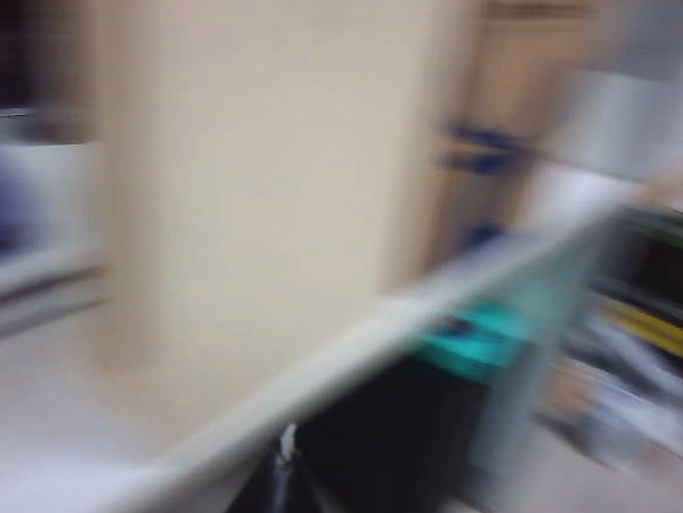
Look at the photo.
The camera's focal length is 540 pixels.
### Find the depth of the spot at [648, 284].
48 in

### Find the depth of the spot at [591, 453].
47 in

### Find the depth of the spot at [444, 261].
18 in

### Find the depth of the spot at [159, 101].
8 in

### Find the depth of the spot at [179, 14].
8 in

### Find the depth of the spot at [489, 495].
41 in

